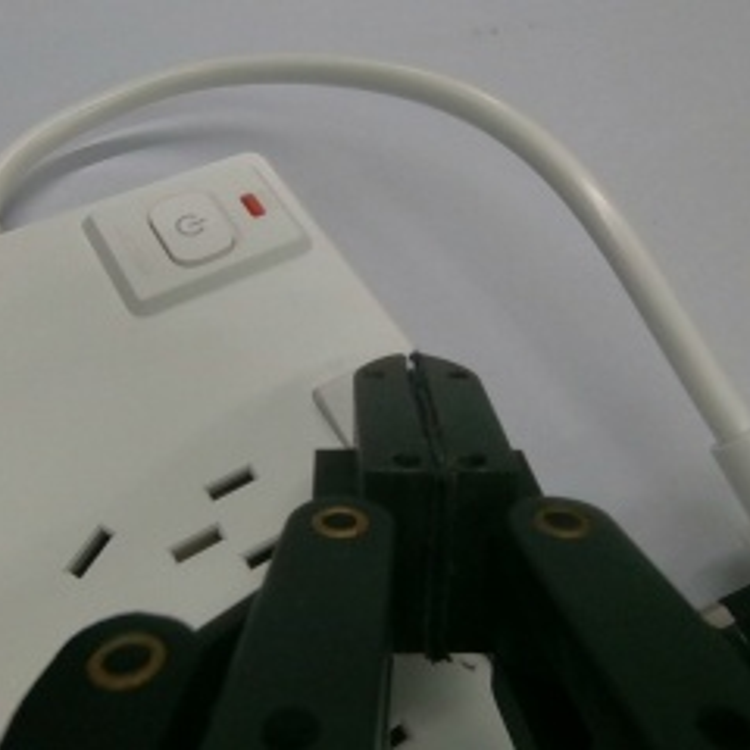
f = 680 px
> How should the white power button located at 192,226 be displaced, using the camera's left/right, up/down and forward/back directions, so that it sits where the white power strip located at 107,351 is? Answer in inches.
0.5 to the left / 1.0 down / 0.5 back
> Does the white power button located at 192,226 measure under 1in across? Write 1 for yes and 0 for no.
1
